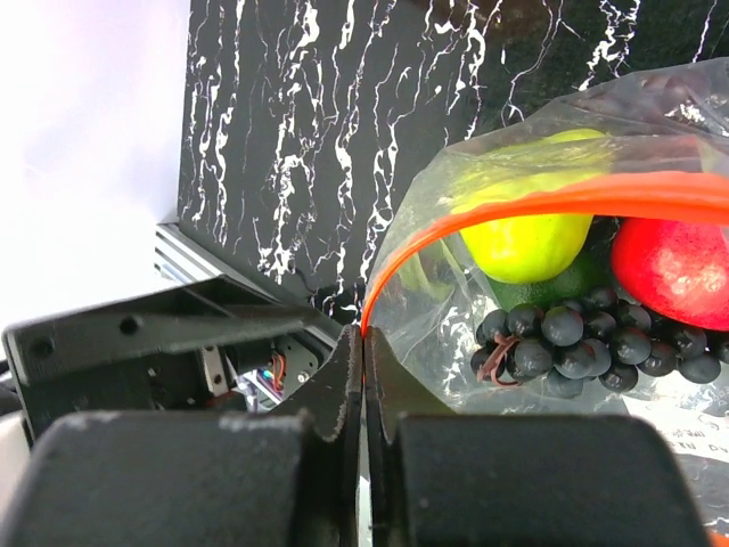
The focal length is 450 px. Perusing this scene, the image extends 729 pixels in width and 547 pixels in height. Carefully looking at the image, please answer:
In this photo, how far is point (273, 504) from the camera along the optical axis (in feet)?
0.102

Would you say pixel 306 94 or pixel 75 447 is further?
pixel 306 94

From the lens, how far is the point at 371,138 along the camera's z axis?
1.414 ft

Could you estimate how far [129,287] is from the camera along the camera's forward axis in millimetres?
751

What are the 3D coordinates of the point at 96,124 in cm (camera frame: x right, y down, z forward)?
(-37.1, -20.9, 60.1)

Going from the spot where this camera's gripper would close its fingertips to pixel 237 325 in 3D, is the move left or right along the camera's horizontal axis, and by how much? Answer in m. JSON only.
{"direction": "left", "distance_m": 0.057}

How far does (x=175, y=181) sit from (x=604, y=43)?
0.614 metres

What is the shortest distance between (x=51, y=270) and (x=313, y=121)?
0.467 m

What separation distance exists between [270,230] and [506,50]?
33.3 centimetres

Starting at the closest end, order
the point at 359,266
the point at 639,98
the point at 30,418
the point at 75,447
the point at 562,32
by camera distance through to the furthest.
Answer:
the point at 75,447, the point at 30,418, the point at 639,98, the point at 562,32, the point at 359,266

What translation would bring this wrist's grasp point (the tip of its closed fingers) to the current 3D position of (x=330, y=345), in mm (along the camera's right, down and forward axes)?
(-43, 59, 371)

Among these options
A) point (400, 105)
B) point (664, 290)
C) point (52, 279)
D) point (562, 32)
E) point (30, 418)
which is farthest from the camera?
point (52, 279)

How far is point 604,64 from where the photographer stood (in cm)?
29.8

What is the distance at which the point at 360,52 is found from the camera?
1.389 feet

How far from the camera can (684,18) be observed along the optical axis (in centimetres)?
26.8

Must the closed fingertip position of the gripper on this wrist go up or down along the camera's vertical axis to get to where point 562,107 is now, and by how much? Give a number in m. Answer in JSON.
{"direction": "up", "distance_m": 0.142}

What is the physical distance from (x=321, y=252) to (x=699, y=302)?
363mm

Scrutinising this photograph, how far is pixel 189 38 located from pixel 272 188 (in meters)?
0.258

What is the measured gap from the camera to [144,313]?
0.193m

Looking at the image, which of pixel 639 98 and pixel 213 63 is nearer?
pixel 639 98

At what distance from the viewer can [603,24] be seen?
0.295 metres

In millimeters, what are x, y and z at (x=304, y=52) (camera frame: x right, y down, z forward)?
(-68, -238, 468)

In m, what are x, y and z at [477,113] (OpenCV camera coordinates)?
(0.088, -0.134, 0.360)

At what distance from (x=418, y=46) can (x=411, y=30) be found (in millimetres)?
16

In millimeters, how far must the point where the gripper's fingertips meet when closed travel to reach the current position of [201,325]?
86

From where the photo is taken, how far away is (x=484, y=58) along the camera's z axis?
34.9 cm

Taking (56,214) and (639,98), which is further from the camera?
(56,214)
